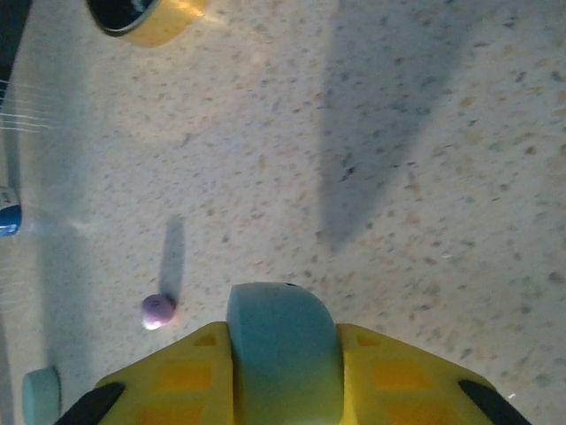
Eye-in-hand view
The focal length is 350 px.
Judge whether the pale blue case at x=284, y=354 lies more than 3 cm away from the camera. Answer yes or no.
yes
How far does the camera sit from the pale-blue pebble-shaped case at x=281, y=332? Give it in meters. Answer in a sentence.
Measured from the camera, the pale-blue pebble-shaped case at x=281, y=332 is 0.075 m away.
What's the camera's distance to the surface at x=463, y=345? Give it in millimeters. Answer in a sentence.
The z-distance from the camera to the surface at x=463, y=345 is 99 mm.
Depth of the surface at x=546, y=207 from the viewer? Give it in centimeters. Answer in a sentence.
The estimated depth of the surface at x=546, y=207 from the camera is 8.5 cm.
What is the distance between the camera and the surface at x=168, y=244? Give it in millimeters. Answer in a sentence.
The depth of the surface at x=168, y=244 is 204 mm.
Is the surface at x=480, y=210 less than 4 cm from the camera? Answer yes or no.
no
